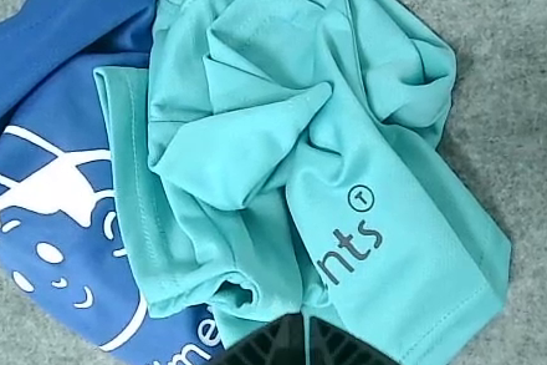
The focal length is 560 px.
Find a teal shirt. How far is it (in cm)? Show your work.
Location: (285, 184)
Endpoints: (119, 220), (445, 124)
Apparent size = sqrt((445 - 119)^2 + (220 - 124)^2) = 340 px
Real size ≈ 14.9 cm
Distance from the camera = focal length * real size / apparent size = 560 * 14.9 / 340 = 24.5 cm
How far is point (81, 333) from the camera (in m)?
0.272
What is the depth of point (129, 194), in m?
0.237
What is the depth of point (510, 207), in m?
0.257
